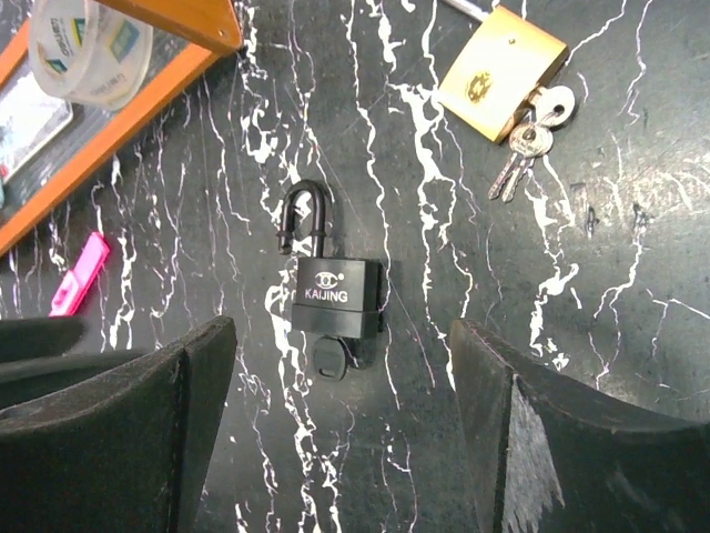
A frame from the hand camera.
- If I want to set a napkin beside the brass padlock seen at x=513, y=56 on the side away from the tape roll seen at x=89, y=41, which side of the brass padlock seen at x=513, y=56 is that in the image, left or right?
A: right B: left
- A
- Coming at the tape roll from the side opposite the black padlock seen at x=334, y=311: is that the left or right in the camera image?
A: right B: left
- B
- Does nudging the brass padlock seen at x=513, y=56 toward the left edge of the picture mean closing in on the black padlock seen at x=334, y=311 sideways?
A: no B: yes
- B
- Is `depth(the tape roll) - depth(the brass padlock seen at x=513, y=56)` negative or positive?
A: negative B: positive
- B
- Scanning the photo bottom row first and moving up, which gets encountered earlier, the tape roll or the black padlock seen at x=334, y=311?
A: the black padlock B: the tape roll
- A
